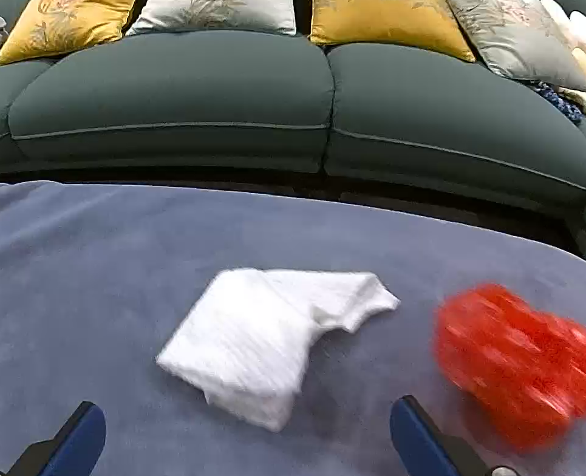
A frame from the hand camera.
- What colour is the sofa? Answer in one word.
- Green
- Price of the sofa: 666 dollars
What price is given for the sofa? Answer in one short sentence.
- The sofa's price is given as 666 dollars.
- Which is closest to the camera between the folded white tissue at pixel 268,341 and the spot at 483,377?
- The spot at 483,377
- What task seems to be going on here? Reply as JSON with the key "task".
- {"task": "picking up crumpled items from a cloth-covered surface"}
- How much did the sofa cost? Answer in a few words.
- Can't tell from the photo.
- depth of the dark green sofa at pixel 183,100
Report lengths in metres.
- Approximately 0.658 m
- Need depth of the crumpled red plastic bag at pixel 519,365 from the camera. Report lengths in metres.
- Approximately 0.134 m
